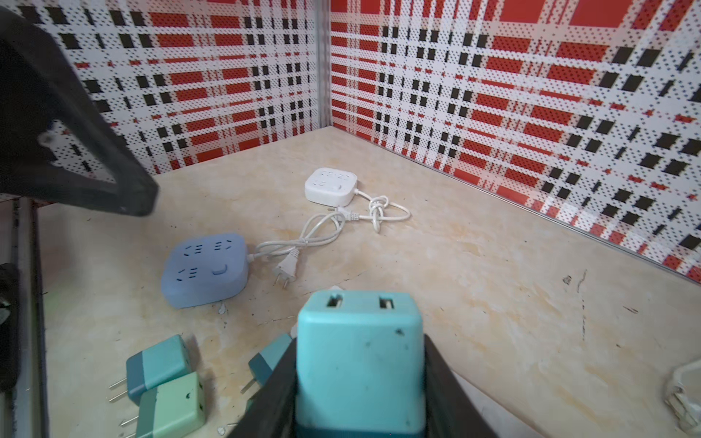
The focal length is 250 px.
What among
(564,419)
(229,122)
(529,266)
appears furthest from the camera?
(229,122)

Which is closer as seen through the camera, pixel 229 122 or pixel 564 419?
pixel 564 419

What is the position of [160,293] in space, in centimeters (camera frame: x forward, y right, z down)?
(33.0, -26.0, 9.8)

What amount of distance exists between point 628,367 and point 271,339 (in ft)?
1.384

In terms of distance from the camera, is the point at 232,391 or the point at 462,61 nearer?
the point at 232,391

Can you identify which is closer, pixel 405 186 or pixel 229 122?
pixel 405 186

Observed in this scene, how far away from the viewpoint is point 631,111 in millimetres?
414

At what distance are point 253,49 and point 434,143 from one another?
0.536 meters

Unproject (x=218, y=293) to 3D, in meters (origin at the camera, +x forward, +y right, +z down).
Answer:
(0.315, -0.174, 0.094)

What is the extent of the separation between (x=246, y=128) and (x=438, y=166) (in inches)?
22.35

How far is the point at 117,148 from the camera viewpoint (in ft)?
0.326

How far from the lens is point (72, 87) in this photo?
9.6 centimetres

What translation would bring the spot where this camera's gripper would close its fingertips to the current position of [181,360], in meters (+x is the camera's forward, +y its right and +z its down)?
(0.149, -0.172, 0.084)

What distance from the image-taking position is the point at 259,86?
695 mm

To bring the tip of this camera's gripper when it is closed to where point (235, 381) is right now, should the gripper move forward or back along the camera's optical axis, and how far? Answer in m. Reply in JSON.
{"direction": "forward", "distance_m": 0.161}

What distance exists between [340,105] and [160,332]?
76.3cm

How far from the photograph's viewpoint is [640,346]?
1.009 ft

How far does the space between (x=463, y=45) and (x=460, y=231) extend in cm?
38.7

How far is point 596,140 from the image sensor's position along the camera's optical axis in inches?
18.09

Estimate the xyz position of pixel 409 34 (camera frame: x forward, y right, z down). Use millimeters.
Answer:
(605, 138, -415)

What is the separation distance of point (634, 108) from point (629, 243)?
0.239 meters

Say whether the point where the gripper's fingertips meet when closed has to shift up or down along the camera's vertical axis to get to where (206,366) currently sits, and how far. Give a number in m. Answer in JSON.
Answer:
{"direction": "down", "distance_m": 0.102}

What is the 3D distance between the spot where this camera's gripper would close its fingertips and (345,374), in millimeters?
24

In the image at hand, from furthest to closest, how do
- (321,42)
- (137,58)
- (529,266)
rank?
(321,42) > (137,58) > (529,266)

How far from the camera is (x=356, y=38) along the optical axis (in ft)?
2.297

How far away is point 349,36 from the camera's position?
2.341 ft

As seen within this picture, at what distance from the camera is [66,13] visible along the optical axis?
0.406 metres
